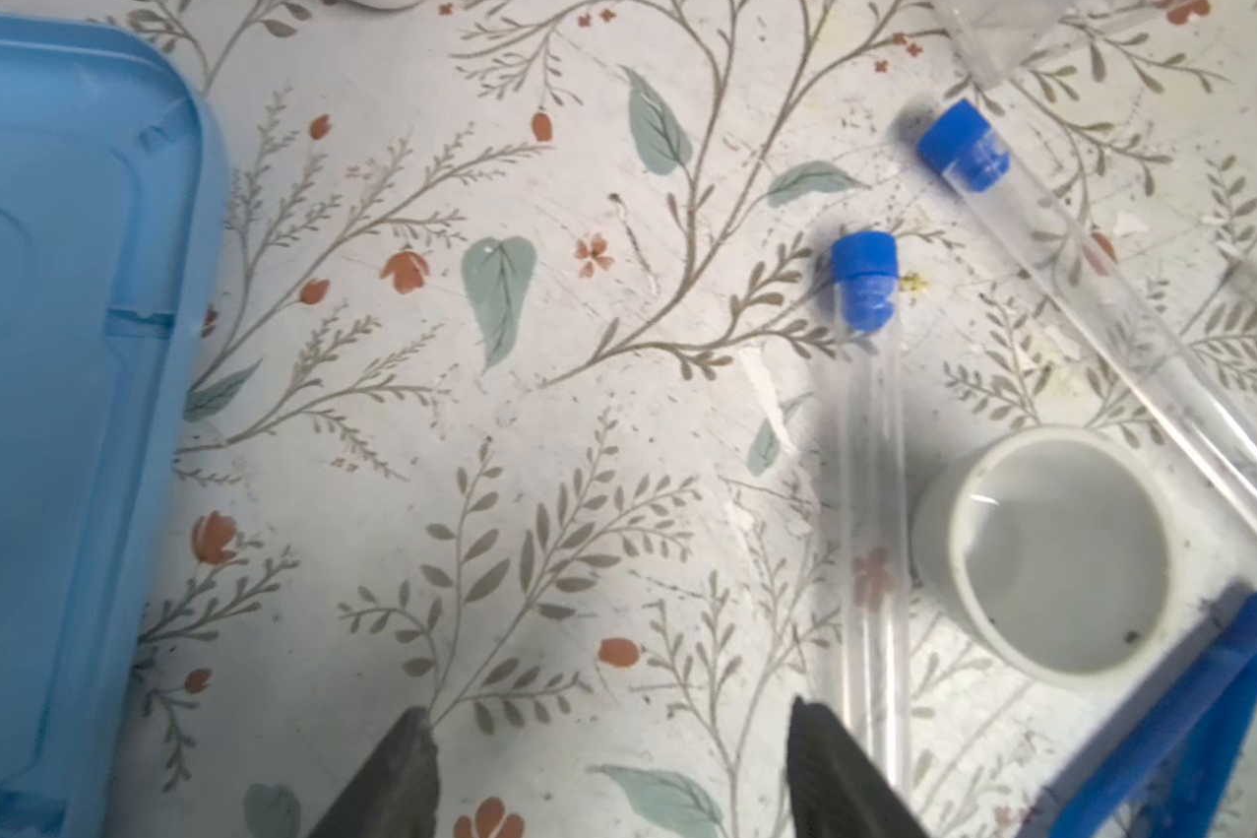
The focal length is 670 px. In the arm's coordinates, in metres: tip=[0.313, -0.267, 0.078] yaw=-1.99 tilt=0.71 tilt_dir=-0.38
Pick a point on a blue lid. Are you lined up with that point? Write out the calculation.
Blue lid: pixel (960, 149)
Spot straight below the gripper: (613, 665)
Offset right in the image ≈ 0.089 m
Offset up in the image ≈ 0.115 m
Image right, in the arm's axes = (cos(yaw), sin(yaw)) = (cos(-1.99), sin(-1.99)) = (-0.407, -0.913)
Image up, in the arm's axes = (-sin(yaw), cos(yaw)) = (0.913, -0.407)
Move = offset right × image right + offset up × image up = 0.089 × (-0.407, -0.913) + 0.115 × (0.913, -0.407) = (0.069, -0.128) m
New position = tip + move = (0.313, -0.267) + (0.069, -0.128) = (0.382, -0.395) m
Distance to move = √(0.069² + (-0.128)²) = 0.145 m
Lined up (within 0.02 m)? 0.145 ≥ 0.02, so no
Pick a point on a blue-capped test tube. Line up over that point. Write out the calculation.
Blue-capped test tube: pixel (868, 427)
Spot straight below the gripper: (613, 665)
Offset right in the image ≈ 0.064 m
Offset up in the image ≈ 0.051 m
Image right, in the arm's axes = (cos(yaw), sin(yaw)) = (cos(-1.99), sin(-1.99)) = (-0.407, -0.913)
Image up, in the arm's axes = (-sin(yaw), cos(yaw)) = (0.913, -0.407)
Move = offset right × image right + offset up × image up = 0.064 × (-0.407, -0.913) + 0.051 × (0.913, -0.407) = (0.021, -0.079) m
New position = tip + move = (0.313, -0.267) + (0.021, -0.079) = (0.334, -0.346) m
Distance to move = √(0.021² + (-0.079)²) = 0.082 m
Lined up to begin with (within 0.02 m)? 0.082 ≥ 0.02, so no
